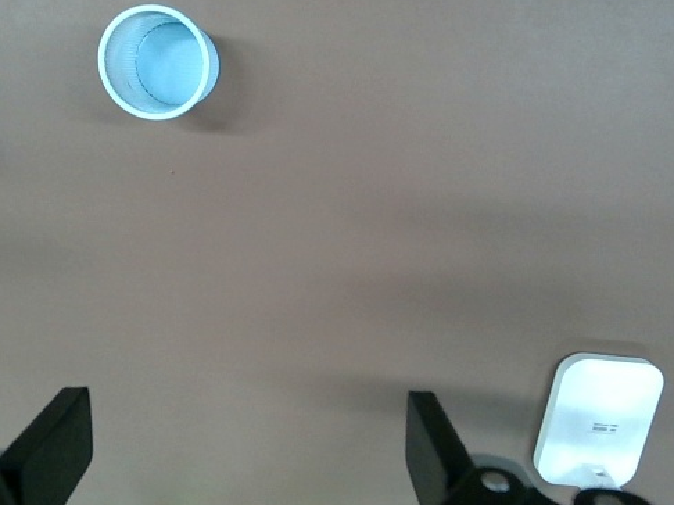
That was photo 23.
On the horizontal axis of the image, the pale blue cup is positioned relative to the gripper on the left.
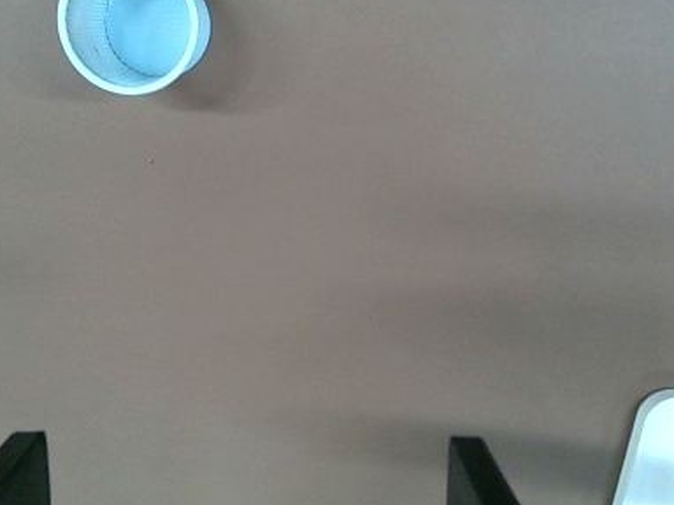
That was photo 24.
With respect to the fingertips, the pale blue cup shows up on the left side of the frame.
